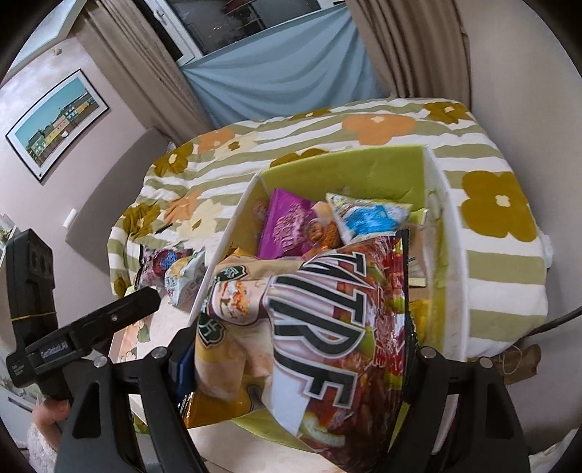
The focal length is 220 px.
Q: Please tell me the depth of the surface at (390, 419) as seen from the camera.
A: 6.1 centimetres
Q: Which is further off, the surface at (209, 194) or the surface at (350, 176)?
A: the surface at (209, 194)
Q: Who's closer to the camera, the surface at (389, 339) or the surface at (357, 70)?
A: the surface at (389, 339)
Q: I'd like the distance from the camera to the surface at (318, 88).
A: 114.1 centimetres
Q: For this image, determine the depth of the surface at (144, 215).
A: 105.8 centimetres
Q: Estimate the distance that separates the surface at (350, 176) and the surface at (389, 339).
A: 25.2 centimetres
